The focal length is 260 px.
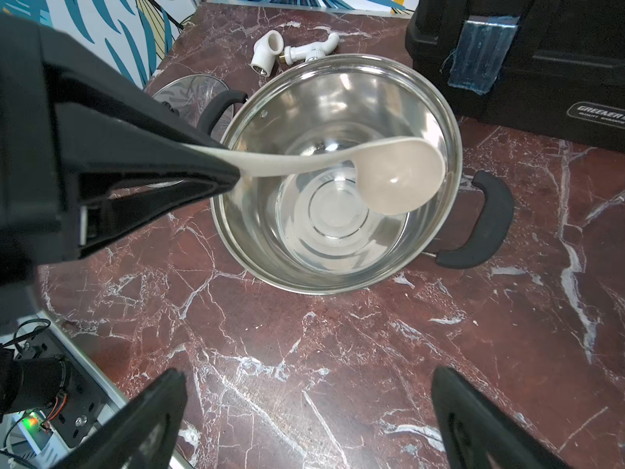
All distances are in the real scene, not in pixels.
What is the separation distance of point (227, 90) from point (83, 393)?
450 mm

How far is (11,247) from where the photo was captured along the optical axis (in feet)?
0.210

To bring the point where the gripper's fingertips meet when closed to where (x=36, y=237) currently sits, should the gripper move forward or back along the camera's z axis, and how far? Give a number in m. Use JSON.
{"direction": "back", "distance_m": 0.031}

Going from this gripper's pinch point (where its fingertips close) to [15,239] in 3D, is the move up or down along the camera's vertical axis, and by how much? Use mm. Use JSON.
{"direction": "up", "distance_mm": 48}

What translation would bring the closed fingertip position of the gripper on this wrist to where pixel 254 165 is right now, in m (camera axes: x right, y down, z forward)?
(-0.031, -0.086, 0.054)

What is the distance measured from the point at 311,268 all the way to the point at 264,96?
0.700 ft

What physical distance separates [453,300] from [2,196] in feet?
1.164

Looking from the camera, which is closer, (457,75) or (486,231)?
(486,231)

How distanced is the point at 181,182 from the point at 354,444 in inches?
12.20

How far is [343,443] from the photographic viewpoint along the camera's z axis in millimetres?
296

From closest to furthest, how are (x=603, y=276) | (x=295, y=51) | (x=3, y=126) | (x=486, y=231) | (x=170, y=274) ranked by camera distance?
(x=3, y=126) < (x=486, y=231) < (x=603, y=276) < (x=170, y=274) < (x=295, y=51)

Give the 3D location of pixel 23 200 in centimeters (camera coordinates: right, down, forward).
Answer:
(-6.9, -0.8, 6.0)

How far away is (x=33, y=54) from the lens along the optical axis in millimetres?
75

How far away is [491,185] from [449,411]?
0.193m

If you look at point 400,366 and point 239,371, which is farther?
point 239,371

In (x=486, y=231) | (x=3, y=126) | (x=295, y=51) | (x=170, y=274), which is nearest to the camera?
(x=3, y=126)

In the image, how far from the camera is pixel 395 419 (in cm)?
29.2

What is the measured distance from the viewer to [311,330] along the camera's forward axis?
0.340m

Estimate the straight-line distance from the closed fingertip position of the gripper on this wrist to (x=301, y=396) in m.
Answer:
0.260

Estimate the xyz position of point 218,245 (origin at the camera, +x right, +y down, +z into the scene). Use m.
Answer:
(-0.149, 0.016, 0.410)

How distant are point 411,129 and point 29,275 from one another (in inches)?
12.54

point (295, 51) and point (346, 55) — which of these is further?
point (295, 51)

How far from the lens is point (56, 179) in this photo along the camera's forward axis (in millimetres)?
67

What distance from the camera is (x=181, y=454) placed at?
0.332 m

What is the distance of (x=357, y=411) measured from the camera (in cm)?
30.2

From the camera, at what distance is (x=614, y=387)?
0.260 meters

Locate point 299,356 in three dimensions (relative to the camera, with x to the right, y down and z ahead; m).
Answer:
(-0.016, 0.142, 0.334)
